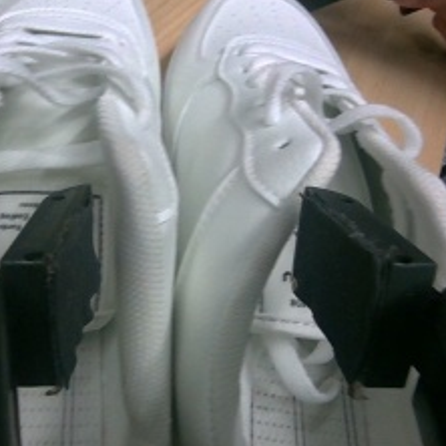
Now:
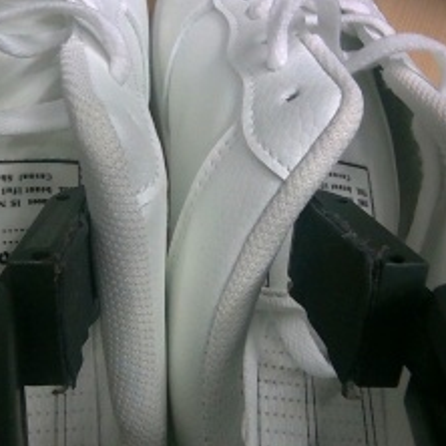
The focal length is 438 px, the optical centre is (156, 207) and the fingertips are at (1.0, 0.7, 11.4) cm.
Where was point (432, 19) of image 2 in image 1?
[405, 101]
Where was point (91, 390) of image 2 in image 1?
[93, 390]
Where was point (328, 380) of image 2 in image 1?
[316, 407]
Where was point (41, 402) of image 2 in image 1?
[34, 403]
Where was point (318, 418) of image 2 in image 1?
[306, 444]
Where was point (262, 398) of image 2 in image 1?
[255, 423]
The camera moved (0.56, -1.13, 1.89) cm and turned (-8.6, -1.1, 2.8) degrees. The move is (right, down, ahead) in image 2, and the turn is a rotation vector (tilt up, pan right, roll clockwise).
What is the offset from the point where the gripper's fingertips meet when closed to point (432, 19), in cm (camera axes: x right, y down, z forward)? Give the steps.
In image 1: (405, 101)
Lens distortion: small
Corrected for the turn = (405, 101) rotated by (8.6, 1.1, -2.8) degrees = (422, 13)
Parallax in x = 422 - 432 = -10 px
Pixels from centre = 422 - 156 = 266 px
Depth = (focal length × move right - pixels from centre × move ahead) / parallax = (438 × 0.56 - 266 × 1.89) / (-10) = (245.28 - 502.74) / (-10) = -257.46 / (-10) = 25.7 cm
Right of the camera ≈ 16.4 cm
Down from the camera ≈ -11.2 cm
Offset = (right, down, depth) - fingertips = (16.4, -11.2, 25.7) - (1.0, 0.7, 11.4) = (15.4, -11.9, 14.3) cm
Between the fingers? no
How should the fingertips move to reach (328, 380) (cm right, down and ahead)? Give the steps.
In image 1: (316, 407)
Lens distortion: small
Corrected for the turn = (316, 407) rotated by (8.6, 1.1, -2.8) degrees = (324, 326)
Parallax in y = 326 - 380 = -54 px
Pixels from centre = 326 - 207 = 119 px
Depth = (focal length × move down - pixels from centre × move ahead) / parallax = (438 × (-1.13) - 119 × 1.89) / (-54) = (-494.94 - 224.91) / (-54) = -719.85 / (-54) = 13.3 cm
Right of the camera = (x - centre x) × depth / focal length = (328 - 156) × 13.3 / 438 = 5.2 cm
Down from the camera = (y - centre y) × depth / focal length = (380 - 207) × 13.3 / 438 = 5.3 cm
Offset = (right, down, depth) - fingertips = (5.2, 5.3, 13.3) - (1.0, 0.7, 11.4) = (4.2, 4.6, 1.9) cm
Between the fingers? no
